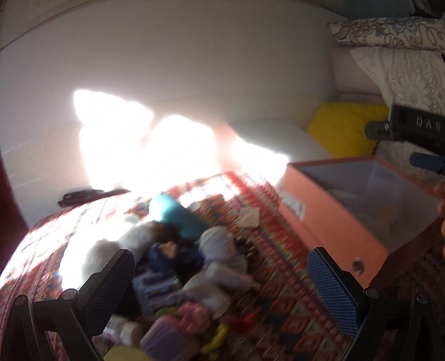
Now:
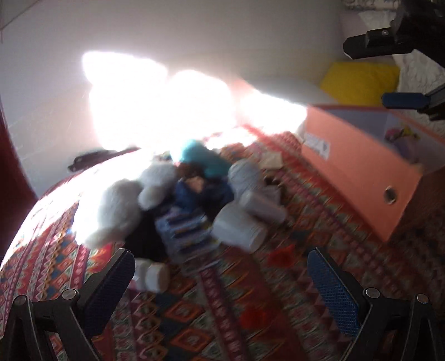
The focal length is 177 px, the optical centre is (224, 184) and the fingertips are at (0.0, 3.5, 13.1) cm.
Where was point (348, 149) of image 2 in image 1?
[321, 216]
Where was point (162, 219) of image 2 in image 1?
[138, 278]
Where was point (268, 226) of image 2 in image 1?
[233, 296]
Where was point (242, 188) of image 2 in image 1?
[211, 257]
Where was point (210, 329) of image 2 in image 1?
out of view
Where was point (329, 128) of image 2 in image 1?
[305, 191]
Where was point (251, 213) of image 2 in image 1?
[217, 284]
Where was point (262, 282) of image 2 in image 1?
[223, 346]
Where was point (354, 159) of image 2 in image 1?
[325, 227]
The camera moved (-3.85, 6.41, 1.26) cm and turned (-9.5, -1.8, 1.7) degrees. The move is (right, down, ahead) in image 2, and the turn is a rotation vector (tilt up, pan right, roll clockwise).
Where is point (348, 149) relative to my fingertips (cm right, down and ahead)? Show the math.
Same point in image 1: (321, 216)
Lens distortion: too large to triangulate
Estimated depth ≈ 23.0 cm
Right of the camera ≈ 20.0 cm
Down from the camera ≈ -5.7 cm
Offset = (right, down, depth) − fingertips = (20.0, -5.7, 23.0) − (0.0, 3.5, 13.1) = (20.0, -9.2, 9.9) cm
Between the fingers? no
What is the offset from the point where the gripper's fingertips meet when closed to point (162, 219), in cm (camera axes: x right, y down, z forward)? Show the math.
Same point in image 1: (138, 278)
Lens distortion: too large to triangulate
Estimated depth ≈ 28.0 cm
Right of the camera ≈ -10.5 cm
Down from the camera ≈ 5.9 cm
Offset = (right, down, depth) − fingertips = (-10.5, 5.9, 28.0) − (0.0, 3.5, 13.1) = (-10.5, 2.4, 14.9) cm
Between the fingers? no
